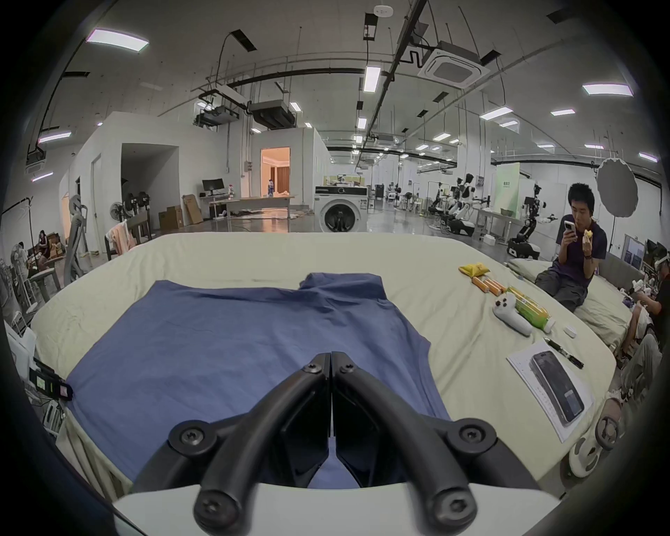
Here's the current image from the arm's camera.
1. Tell me the distance between the camera and the shirt near column 254, row 344. Give it in millimeters. Tell me briefly.
Roughly 300 mm from the viewpoint.
2. Tell me the distance between the camera and the spot at column 192, row 199. Give it in millimeters. Tell me briefly.
Roughly 4520 mm from the viewpoint.
3. Tell me the distance between the camera and the spot at column 396, row 108. Give it in millimeters. Tell me briefly.
Roughly 6663 mm from the viewpoint.
4. Tell me the distance between the camera and the spot at column 175, row 234. Give it in millimeters. Tell me briefly.
Roughly 1031 mm from the viewpoint.
5. Tell me the distance between the camera and the spot at column 342, row 165. Give it in millimeters. Tell me briefly.
Roughly 7370 mm from the viewpoint.
6. Tell me the distance between the camera and the spot at column 284, row 257. Give it in millimeters. Tell me briefly.
Roughly 681 mm from the viewpoint.
7. The spot at column 426, row 374 closer than 100 mm to the lens?
No.
